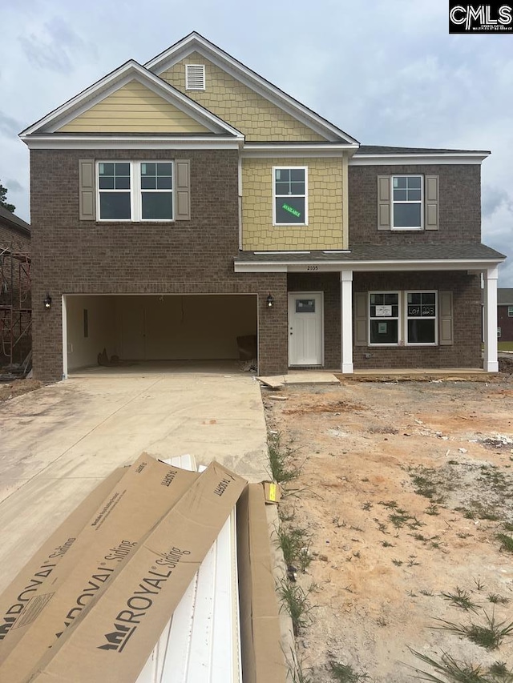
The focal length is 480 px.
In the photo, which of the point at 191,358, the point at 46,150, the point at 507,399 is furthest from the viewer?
the point at 191,358

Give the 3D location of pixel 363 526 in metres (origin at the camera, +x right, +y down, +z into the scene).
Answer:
(0.86, 1.48, 3.81)

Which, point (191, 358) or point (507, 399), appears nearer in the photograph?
point (507, 399)

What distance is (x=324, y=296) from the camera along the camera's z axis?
13609 millimetres

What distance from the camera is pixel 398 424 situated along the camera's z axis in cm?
725

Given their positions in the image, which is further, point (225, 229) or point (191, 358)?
point (191, 358)

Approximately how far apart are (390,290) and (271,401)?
620 centimetres

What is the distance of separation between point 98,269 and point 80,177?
234 cm

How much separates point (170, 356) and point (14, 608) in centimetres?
1612

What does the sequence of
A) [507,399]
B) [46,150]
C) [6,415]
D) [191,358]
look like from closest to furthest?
1. [6,415]
2. [507,399]
3. [46,150]
4. [191,358]

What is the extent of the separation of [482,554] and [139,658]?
251cm

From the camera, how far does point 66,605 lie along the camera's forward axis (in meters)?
2.39

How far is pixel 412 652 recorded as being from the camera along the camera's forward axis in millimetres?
2434

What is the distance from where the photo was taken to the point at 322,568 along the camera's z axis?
3.20m

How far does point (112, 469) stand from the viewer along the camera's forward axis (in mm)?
5039

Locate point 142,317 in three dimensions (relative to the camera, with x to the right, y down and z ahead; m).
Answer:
(-4.38, -0.92, 18.27)

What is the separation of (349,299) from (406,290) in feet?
7.20

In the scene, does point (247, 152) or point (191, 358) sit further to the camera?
point (191, 358)

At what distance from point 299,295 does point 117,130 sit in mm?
6458

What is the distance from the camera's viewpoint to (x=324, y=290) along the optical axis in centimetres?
1361

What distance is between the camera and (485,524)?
384cm

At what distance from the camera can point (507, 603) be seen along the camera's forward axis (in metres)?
2.81

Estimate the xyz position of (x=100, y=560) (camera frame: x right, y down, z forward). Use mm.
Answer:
(-916, 1286, 2799)
